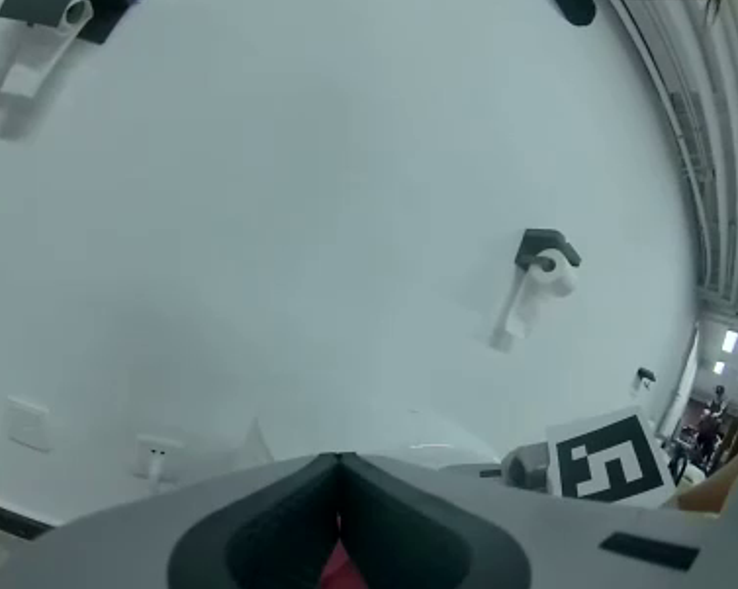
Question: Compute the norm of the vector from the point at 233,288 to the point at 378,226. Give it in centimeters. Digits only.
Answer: 28.2

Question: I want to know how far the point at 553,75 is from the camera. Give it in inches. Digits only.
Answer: 28.8

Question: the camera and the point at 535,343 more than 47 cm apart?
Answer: Yes

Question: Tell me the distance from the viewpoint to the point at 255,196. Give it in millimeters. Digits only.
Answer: 437

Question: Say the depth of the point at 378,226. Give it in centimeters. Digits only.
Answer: 54.7

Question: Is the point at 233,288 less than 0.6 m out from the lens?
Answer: Yes

